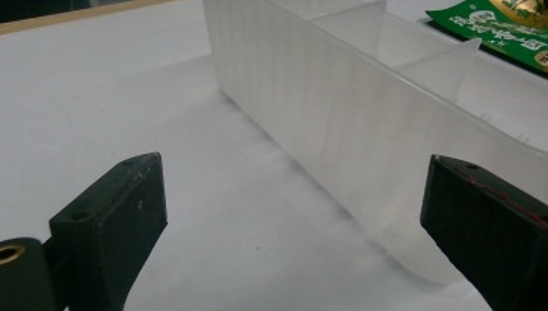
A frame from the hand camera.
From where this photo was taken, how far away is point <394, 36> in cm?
Roughly 25.7 cm

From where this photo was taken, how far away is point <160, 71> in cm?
Roughly 28.7 cm

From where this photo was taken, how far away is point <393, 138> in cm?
Roughly 13.2 cm

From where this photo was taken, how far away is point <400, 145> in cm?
Roughly 13.0 cm

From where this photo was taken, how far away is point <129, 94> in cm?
Roughly 26.1 cm

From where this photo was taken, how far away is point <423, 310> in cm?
Roughly 15.1 cm

